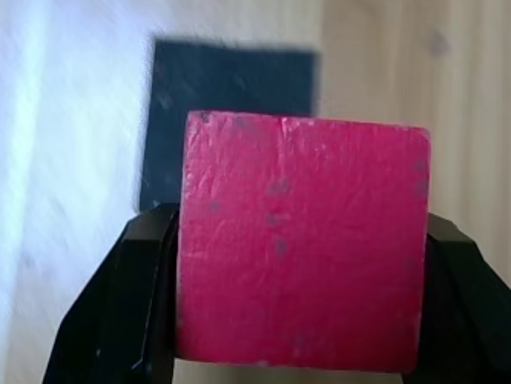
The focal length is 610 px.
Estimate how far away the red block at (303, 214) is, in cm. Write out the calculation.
Actual span ≈ 3.9 cm
Edges: (294, 366), (310, 119)
Span in pixels = √((310 − 294)² + (366 − 119)²) = 248 px
Distance from the camera = focal length × actual span ÷ span in pixels = 610 × 3.9 ÷ 248 = 9.6 cm
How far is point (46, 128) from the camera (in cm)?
17.6
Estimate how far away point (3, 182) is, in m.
0.174
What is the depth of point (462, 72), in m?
0.182
